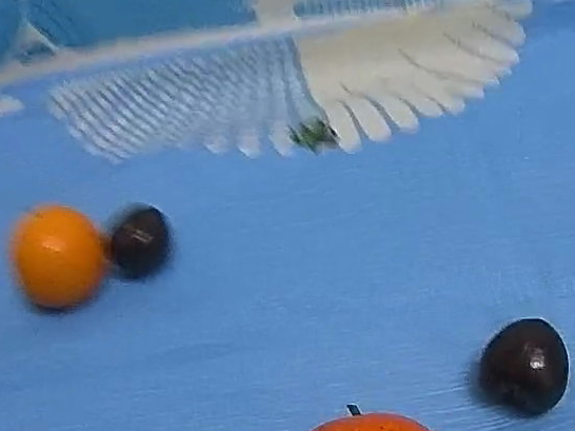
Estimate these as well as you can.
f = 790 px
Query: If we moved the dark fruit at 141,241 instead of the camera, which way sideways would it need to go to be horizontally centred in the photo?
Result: right
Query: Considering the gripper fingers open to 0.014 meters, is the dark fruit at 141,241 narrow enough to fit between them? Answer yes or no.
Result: no
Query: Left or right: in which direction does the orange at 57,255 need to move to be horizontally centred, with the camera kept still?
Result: right
